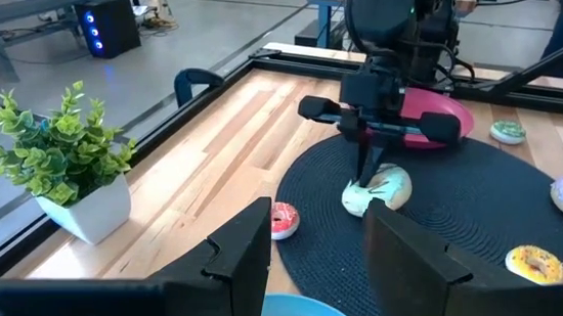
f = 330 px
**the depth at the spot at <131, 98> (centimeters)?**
Depth: 280.6 cm.

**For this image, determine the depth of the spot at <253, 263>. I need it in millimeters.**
Maybe 77 mm.

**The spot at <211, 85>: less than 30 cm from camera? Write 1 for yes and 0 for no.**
0

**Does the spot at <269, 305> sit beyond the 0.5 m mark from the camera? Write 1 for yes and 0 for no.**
0

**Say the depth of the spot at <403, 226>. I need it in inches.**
Roughly 3.2 in.

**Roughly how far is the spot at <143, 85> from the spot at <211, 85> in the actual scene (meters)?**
Looks like 2.610 m.

